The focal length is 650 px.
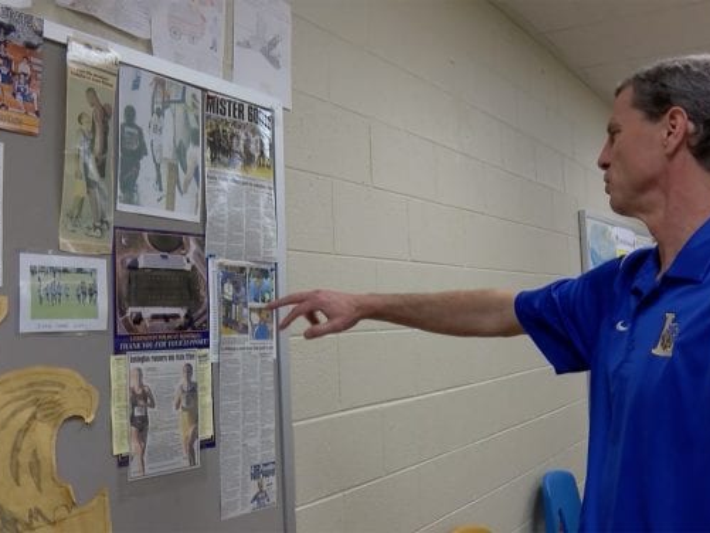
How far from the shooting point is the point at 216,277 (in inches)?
54.0

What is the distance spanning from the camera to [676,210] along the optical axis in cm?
117

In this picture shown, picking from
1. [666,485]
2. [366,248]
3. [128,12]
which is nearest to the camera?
[666,485]

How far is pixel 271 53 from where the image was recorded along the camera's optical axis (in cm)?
157

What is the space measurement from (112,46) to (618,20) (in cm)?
253

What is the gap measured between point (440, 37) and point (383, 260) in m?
0.91

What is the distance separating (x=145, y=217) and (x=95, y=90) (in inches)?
9.6

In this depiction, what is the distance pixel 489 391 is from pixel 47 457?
66.1 inches

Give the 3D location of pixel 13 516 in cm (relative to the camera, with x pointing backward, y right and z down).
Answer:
(-103, -53, 39)

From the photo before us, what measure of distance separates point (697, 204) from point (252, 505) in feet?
3.52

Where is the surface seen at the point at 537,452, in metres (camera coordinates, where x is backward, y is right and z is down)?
(-2.74, 0.78, 0.79)

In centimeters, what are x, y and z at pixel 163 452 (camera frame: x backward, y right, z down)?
(-124, -36, 35)

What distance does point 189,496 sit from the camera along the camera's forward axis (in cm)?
128

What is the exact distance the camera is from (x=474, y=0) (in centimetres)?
257

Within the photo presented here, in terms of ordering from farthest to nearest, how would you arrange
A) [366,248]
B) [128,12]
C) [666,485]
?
1. [366,248]
2. [128,12]
3. [666,485]

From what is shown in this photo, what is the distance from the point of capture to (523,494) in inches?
102

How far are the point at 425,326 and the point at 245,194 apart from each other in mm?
505

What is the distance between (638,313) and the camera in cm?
114

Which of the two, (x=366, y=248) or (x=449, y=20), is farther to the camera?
(x=449, y=20)

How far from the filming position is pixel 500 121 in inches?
106

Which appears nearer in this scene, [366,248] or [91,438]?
[91,438]

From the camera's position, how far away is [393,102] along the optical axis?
6.59 feet
